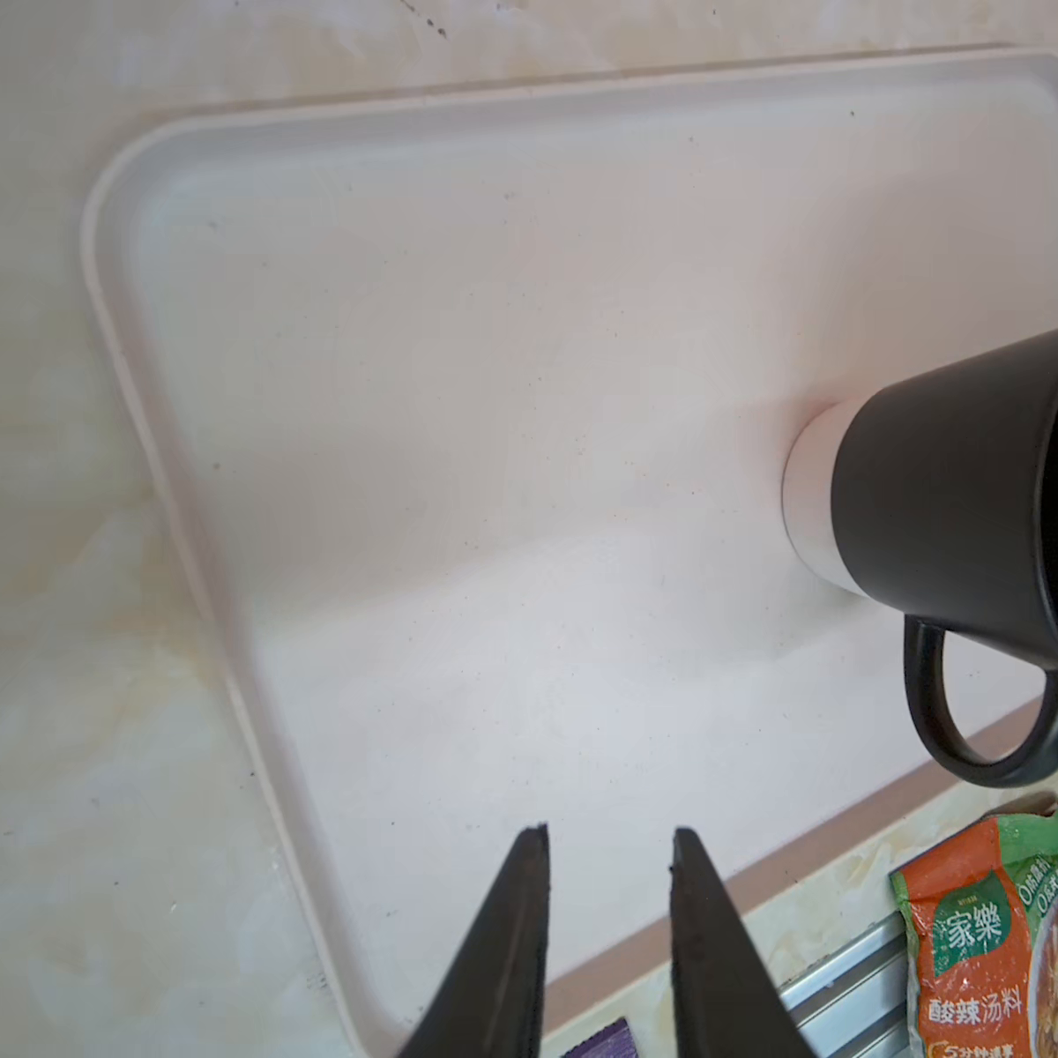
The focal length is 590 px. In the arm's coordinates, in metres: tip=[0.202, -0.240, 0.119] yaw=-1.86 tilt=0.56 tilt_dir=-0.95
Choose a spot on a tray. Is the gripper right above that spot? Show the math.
Tray: at (488, 328)
Going straight down, the gripper lands at: (497, 674)
Error right in the picture ≈ -0.001 m
Error up in the picture ≈ 0.103 m
Picture right, in the arm's axes = (cos(yaw), sin(yaw)) = (cos(-1.86), sin(-1.86)) = (-0.285, -0.958)
Picture up, in the arm's axes = (-sin(yaw), cos(yaw)) = (0.958, -0.285)
Move = error right × picture right + error up × picture up = -0.001 × (-0.285, -0.958) + 0.103 × (0.958, -0.285) = (0.099, -0.028) m
Goal = tip + move = (0.202, -0.240) + (0.099, -0.028) = (0.301, -0.268) m
Distance to move = √(0.099² + (-0.028)²) = 0.103 m
Lined up (within 0.02 m)? 0.103 ≥ 0.02, so no
